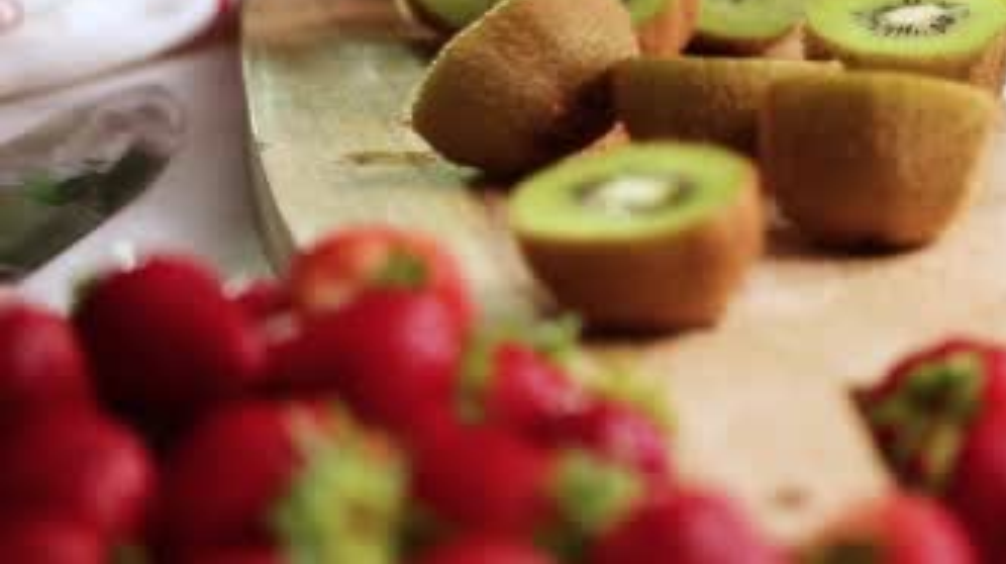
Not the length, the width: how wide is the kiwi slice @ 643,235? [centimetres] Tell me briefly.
Just about 5.0 cm.

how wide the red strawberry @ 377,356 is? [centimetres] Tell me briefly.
roughly 3.4 cm

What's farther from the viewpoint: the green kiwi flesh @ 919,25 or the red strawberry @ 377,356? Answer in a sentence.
The green kiwi flesh is more distant.

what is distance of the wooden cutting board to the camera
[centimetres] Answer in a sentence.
I'd estimate 89.0 cm.

